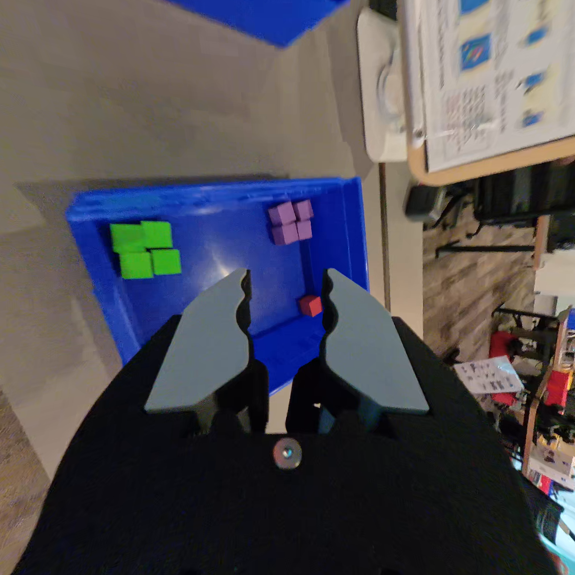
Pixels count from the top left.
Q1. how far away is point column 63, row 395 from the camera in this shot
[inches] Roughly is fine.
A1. about 9in

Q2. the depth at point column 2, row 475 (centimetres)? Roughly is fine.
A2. about 74cm

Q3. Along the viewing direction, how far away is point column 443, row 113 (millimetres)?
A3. about 341mm

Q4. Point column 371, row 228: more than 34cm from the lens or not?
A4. yes

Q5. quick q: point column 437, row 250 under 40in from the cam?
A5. no

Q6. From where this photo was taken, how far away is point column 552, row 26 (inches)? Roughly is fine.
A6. about 11in

